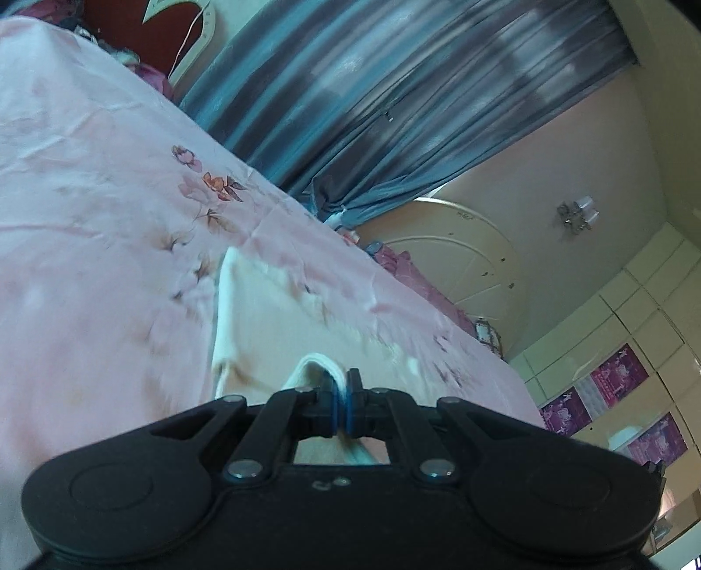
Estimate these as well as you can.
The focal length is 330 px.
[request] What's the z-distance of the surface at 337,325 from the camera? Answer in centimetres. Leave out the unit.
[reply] 42.2
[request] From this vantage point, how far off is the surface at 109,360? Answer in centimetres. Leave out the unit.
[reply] 16.6
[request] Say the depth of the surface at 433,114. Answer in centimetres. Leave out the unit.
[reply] 141.6
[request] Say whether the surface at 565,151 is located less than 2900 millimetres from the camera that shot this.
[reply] yes
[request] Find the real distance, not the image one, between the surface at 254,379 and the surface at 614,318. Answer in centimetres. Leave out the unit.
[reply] 308.7
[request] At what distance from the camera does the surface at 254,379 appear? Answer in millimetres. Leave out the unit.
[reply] 254
